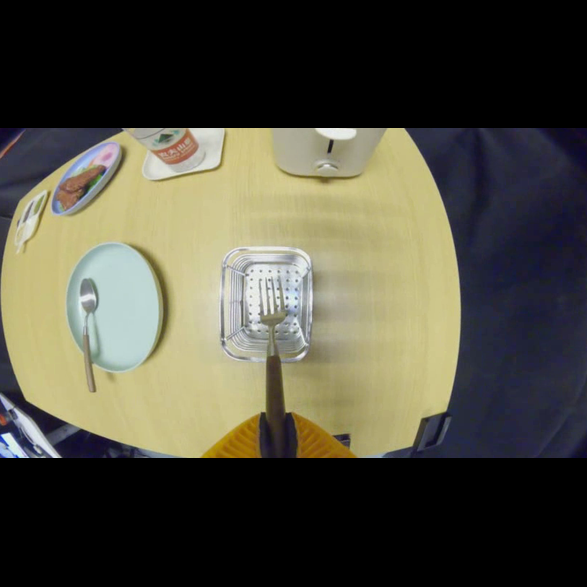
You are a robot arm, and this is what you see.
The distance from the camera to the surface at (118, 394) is 26.5 cm.
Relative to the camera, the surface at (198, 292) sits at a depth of 28.0 cm.
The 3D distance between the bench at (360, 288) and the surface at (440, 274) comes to 13.5 cm.
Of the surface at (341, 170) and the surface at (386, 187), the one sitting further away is the surface at (386, 187).
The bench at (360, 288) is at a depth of 28.6 cm.
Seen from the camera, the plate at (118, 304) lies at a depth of 26.8 cm.
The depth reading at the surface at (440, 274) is 29.2 cm.
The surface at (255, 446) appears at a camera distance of 8.6 cm.
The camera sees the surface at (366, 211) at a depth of 29.0 cm.
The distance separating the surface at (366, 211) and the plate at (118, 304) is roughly 38.1 cm.
